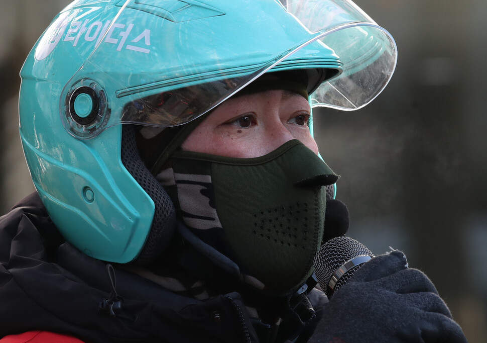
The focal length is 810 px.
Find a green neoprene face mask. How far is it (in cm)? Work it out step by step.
Location: (255, 208)
Edges: (166, 169), (320, 238)
Size in the image = sqrt((320 - 166)**2 + (238 - 169)**2) = 169 px
True size ~ 15.1 cm
Depth = focal length * true size / size in the image = 810 * 15.1 / 169 = 72.4 cm
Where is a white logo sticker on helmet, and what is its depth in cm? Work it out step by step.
Location: (93, 35)
Edges: (44, 35), (149, 35)
Size in the image = 149 - 44 = 105 px
True size ~ 9.8 cm
Depth = focal length * true size / size in the image = 810 * 9.8 / 105 = 75.6 cm
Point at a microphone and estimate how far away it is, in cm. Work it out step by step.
Location: (339, 262)
Edges: (319, 283), (358, 242)
Size in the image = sqrt((358 - 319)**2 + (283 - 242)**2) = 57 px
True size ~ 4.9 cm
Depth = focal length * true size / size in the image = 810 * 4.9 / 57 = 69.6 cm
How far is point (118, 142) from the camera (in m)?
0.727
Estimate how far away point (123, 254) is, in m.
0.729
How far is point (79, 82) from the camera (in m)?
0.735
